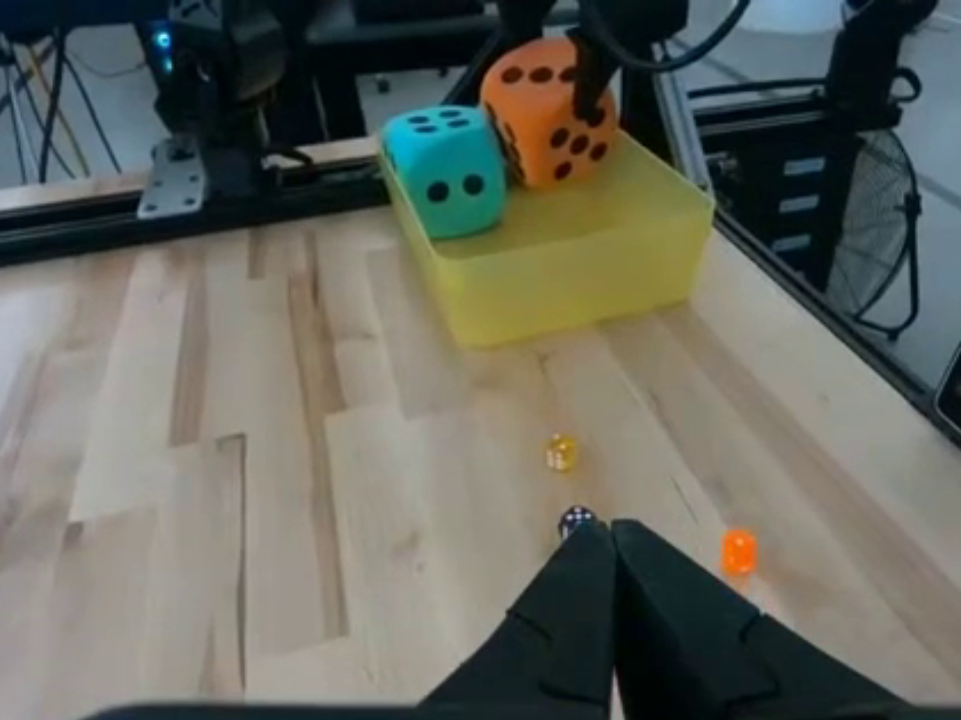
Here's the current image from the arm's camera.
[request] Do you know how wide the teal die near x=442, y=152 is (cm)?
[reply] Roughly 7.7 cm.
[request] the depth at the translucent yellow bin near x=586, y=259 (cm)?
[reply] Roughly 45.7 cm.
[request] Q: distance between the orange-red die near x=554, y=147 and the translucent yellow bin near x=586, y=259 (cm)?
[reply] Roughly 14.7 cm.
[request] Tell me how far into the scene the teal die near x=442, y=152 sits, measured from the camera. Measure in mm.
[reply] Roughly 544 mm.
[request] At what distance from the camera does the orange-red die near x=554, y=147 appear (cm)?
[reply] Roughly 55.7 cm.
